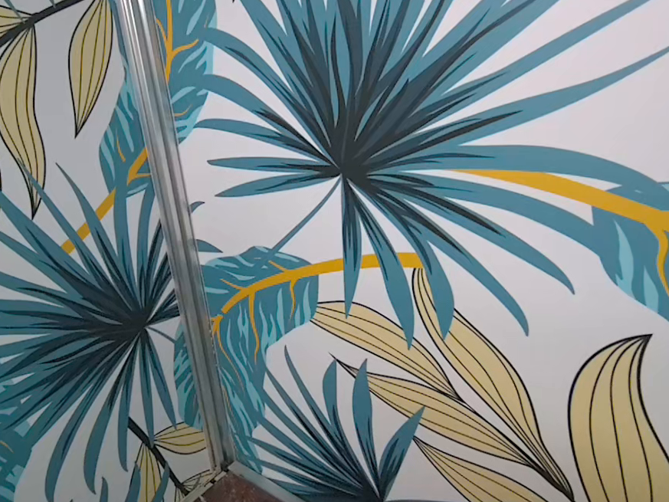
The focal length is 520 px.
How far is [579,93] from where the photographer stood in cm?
42.8

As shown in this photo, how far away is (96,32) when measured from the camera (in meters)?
0.644

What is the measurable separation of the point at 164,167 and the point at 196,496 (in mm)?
473

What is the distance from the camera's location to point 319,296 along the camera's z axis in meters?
0.654

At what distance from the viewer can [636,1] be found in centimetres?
39.1

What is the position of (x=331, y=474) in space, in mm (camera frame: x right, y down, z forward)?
(-9, 293, 733)

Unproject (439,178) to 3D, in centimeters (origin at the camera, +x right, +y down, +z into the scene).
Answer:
(9.7, -6.5, 51.5)

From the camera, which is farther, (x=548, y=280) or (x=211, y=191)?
(x=211, y=191)

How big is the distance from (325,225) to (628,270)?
301mm

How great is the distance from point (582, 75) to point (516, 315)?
7.97 inches

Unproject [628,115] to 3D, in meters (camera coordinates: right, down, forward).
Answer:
(0.214, -0.094, 0.414)

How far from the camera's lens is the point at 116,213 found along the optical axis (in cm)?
69.4

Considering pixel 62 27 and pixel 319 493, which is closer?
pixel 62 27

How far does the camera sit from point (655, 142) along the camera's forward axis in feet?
1.343

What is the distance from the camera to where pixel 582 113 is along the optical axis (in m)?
0.431

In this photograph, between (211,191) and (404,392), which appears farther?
(211,191)

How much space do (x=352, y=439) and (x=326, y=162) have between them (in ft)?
1.124

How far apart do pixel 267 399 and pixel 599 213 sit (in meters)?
0.517

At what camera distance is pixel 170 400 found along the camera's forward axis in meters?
0.807

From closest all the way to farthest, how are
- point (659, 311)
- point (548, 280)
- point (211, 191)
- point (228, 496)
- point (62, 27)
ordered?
point (659, 311) < point (548, 280) < point (62, 27) < point (211, 191) < point (228, 496)

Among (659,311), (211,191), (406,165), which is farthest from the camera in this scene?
(211,191)

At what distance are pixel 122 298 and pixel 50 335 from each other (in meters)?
0.111

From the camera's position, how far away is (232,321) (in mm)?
775
